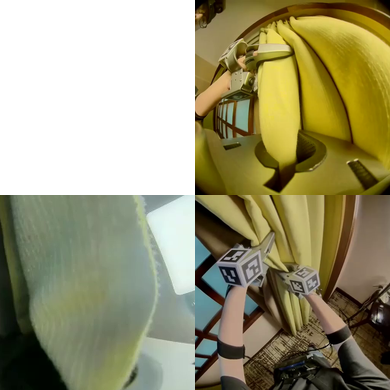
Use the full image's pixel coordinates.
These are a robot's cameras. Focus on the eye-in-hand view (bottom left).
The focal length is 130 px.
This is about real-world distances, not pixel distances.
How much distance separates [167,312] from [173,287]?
18.5 centimetres

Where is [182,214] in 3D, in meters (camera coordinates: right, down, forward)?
(0.379, -0.310, 0.448)

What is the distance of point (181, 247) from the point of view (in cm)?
51.3

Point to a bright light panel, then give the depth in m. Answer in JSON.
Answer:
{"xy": [190, 242], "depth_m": 0.488}

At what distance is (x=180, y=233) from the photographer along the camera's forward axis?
489mm

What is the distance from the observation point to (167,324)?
727 mm

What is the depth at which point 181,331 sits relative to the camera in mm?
777

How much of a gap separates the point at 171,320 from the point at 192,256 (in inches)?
15.40

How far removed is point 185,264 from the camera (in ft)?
1.761

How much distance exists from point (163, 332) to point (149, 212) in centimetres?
63.3

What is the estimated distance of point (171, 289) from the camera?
0.634m

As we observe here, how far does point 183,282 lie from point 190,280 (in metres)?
0.034

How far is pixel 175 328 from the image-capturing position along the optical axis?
0.757m

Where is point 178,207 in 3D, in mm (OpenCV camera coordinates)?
(363, -340, 442)

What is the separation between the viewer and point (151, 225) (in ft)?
1.708
